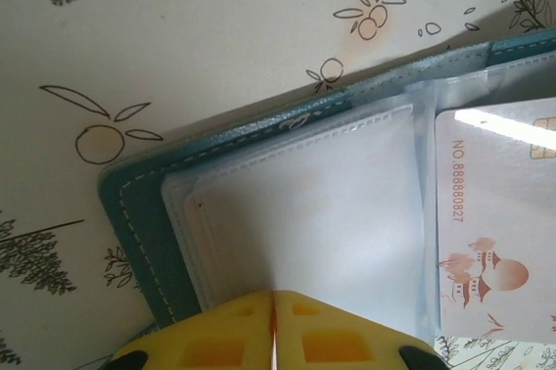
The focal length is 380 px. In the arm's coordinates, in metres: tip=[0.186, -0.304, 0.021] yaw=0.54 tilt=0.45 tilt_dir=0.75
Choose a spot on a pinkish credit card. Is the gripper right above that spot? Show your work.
Pinkish credit card: pixel (506, 216)
Where the gripper would land: (257, 287)
Error right in the image ≈ 0.068 m
Error up in the image ≈ 0.013 m
Image right, in the arm's axes = (cos(yaw), sin(yaw)) = (cos(0.54), sin(0.54)) = (0.858, 0.514)
Image up, in the arm's axes = (-sin(yaw), cos(yaw)) = (-0.514, 0.858)
Move = error right × image right + error up × image up = 0.068 × (0.858, 0.514) + 0.013 × (-0.514, 0.858) = (0.052, 0.046) m
New position = tip + move = (0.186, -0.304) + (0.052, 0.046) = (0.238, -0.258) m
Distance to move = √(0.052² + 0.046²) = 0.069 m
Lined up (within 0.02 m)? 0.069 ≥ 0.02, so no
